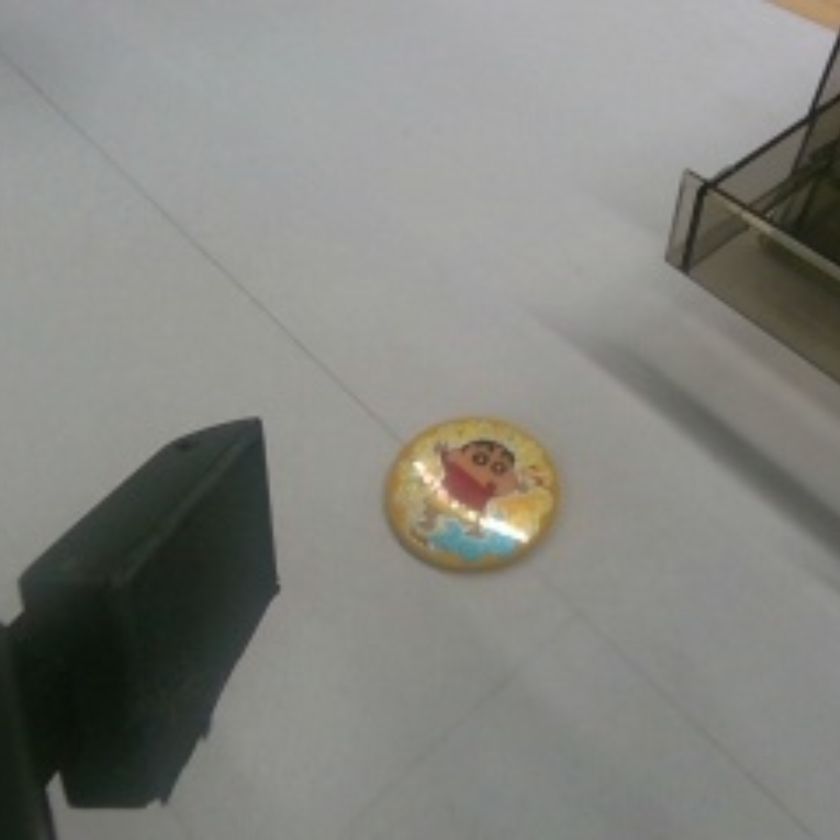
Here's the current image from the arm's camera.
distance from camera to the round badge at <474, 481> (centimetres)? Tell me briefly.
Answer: Seen from the camera, the round badge at <474, 481> lies at a depth of 19.3 centimetres.
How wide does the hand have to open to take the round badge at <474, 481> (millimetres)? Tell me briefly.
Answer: The round badge at <474, 481> is roughly 43 millimetres across.
